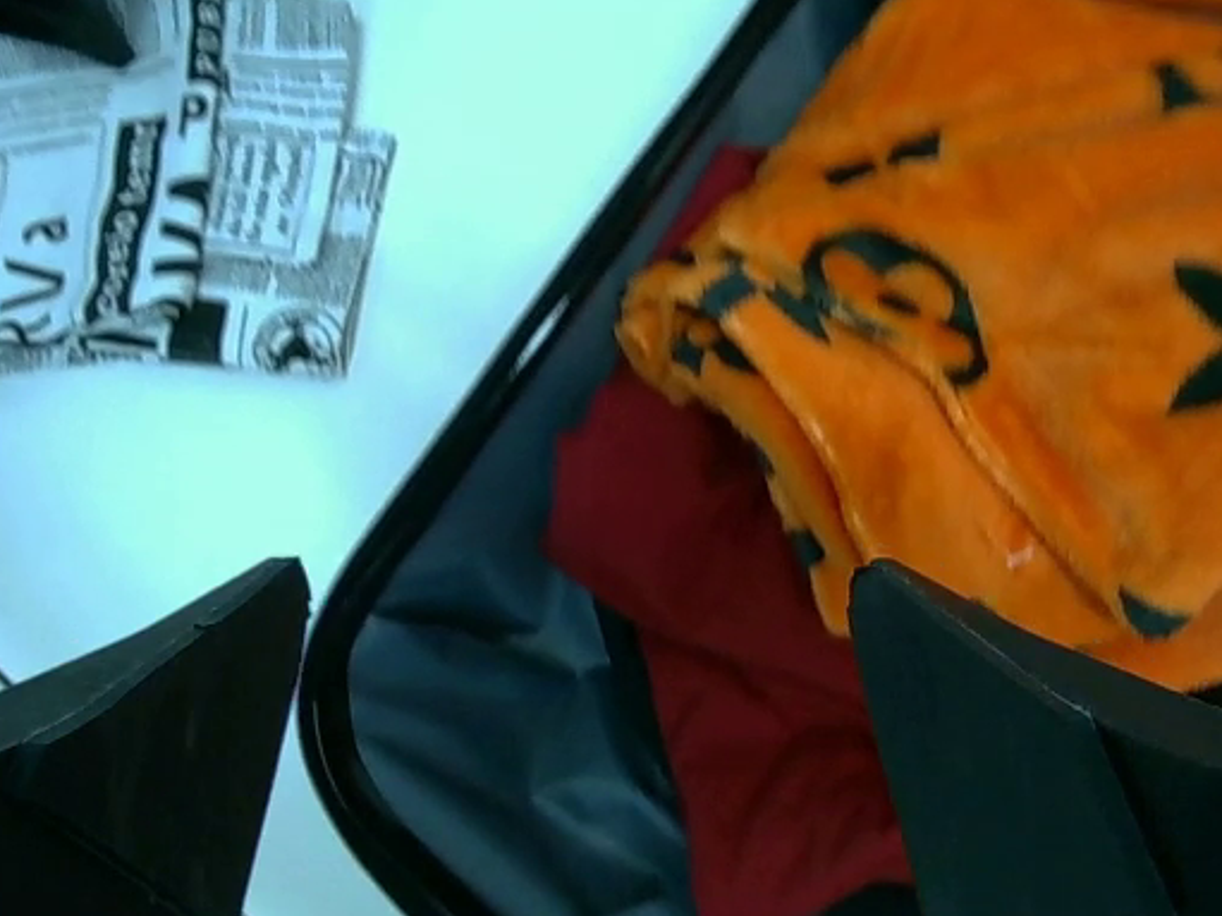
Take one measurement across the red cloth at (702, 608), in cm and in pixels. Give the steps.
Physical span ≈ 18.5 cm
Edges: (608, 381), (826, 906)
Span in the image = √((826 − 608)² + (906 − 381)²) = 568 px
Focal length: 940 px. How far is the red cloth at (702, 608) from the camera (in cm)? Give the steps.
Distance from the camera = focal length × physical span / span in the image = 940 × 18.5 / 568 = 30.6 cm
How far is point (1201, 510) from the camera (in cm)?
23.6
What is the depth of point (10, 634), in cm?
50.4
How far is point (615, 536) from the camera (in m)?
0.33
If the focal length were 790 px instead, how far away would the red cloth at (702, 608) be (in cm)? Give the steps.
Distance from the camera = focal length × physical span / span in the image = 790 × 18.5 / 568 = 25.7 cm
